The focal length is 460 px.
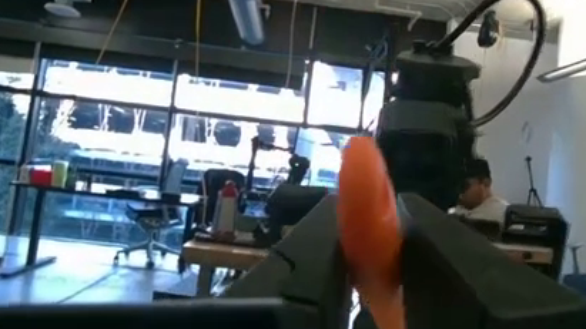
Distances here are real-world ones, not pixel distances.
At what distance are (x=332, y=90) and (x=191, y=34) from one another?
1541mm

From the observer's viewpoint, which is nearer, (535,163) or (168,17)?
(535,163)

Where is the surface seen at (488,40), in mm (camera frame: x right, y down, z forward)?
(2009, -1274, 4525)

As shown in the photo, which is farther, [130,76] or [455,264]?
[130,76]

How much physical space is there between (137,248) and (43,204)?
3.064ft

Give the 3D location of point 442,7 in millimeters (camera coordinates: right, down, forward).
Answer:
(1513, -1584, 4466)

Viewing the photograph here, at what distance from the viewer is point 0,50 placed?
4693mm

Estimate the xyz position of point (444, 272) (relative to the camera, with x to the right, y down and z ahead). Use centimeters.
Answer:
(2.3, 1.7, 7.0)

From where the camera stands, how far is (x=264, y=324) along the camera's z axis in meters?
0.036

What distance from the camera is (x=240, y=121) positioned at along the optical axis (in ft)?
15.346

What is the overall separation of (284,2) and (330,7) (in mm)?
482

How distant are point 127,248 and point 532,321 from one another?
4.776 metres

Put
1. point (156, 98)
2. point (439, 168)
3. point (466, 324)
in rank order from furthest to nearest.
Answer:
point (156, 98)
point (439, 168)
point (466, 324)

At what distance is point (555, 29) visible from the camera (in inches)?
165.59

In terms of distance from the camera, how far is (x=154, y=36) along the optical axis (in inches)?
185.34

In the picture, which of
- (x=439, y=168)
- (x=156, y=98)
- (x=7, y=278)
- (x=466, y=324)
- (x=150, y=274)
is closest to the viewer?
(x=466, y=324)

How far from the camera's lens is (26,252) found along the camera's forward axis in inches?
168.71

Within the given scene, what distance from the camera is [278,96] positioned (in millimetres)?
4690

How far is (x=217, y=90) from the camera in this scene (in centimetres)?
468.8

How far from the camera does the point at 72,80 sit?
4696mm

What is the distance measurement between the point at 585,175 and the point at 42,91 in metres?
5.152

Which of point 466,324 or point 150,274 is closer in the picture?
point 466,324

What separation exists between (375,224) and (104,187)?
462.0cm
